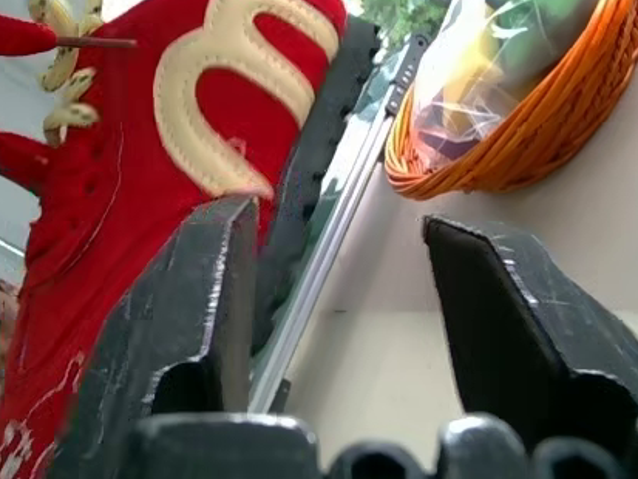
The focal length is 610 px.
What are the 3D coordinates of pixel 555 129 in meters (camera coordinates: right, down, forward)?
(0.136, -0.064, 0.353)

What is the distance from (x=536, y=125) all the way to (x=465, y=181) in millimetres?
63

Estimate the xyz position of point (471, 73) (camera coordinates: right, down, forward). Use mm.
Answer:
(100, -109, 397)

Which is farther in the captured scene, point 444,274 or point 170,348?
point 444,274

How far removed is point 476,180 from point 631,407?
0.33 m

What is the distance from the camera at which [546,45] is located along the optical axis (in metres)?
0.35

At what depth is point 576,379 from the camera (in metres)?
0.07

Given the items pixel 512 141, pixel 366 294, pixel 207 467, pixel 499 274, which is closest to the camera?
pixel 207 467

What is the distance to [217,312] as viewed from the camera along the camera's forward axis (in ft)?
0.22

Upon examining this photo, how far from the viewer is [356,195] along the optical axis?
729mm

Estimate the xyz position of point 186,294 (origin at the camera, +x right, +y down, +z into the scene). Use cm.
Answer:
(-1.5, 0.6, 6.9)

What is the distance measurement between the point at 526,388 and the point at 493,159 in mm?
314

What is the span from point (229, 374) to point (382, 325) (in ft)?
1.51

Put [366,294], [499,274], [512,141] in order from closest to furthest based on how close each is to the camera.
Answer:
1. [499,274]
2. [512,141]
3. [366,294]

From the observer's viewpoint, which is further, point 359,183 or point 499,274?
point 359,183

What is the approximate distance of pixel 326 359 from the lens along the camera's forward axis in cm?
61.2

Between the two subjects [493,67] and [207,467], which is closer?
[207,467]

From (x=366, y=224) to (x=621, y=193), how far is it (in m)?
0.36

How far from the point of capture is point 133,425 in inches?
2.44

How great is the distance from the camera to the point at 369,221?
68.6cm

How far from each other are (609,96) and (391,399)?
0.25 meters

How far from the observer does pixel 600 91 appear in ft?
1.12

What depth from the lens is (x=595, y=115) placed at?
363mm
